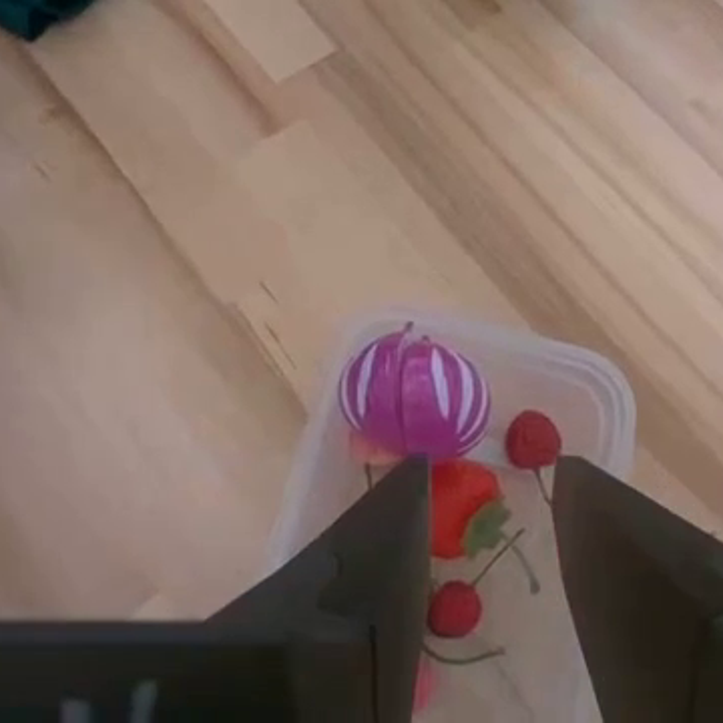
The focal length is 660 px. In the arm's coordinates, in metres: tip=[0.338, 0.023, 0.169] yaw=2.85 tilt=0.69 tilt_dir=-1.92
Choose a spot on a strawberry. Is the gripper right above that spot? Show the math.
Strawberry: at (464, 501)
Where the gripper would land: (447, 540)
Offset right in the image ≈ 0.007 m
Offset up in the image ≈ 0.015 m
Image right, in the arm's axes = (cos(yaw), sin(yaw)) = (cos(2.85), sin(2.85)) = (-0.958, 0.287)
Image up, in the arm's axes = (-sin(yaw), cos(yaw)) = (-0.287, -0.958)
Move = offset right × image right + offset up × image up = 0.007 × (-0.958, 0.287) + 0.015 × (-0.287, -0.958) = (-0.011, -0.012) m
New position = tip + move = (0.338, 0.023) + (-0.011, -0.012) = (0.327, 0.011) m
Distance to move = √((-0.011)² + (-0.012)²) = 0.016 m
Lined up (within 0.02 m)? 0.016 < 0.02, so yes
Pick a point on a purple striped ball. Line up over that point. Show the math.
Purple striped ball: at (412, 394)
Where the gripper would land: (447, 540)
Offset right in the image ≈ -0.014 m
Offset up in the image ≈ 0.045 m
Image right, in the arm's axes = (cos(yaw), sin(yaw)) = (cos(2.85), sin(2.85)) = (-0.958, 0.287)
Image up, in the arm's axes = (-sin(yaw), cos(yaw)) = (-0.287, -0.958)
Move = offset right × image right + offset up × image up = -0.014 × (-0.958, 0.287) + 0.045 × (-0.287, -0.958) = (0.000, -0.047) m
New position = tip + move = (0.338, 0.023) + (0.000, -0.047) = (0.338, -0.024) m
Distance to move = √(0.000² + (-0.047)²) = 0.047 m
Already lined up (within 0.02 m)? 0.047 ≥ 0.02, so no
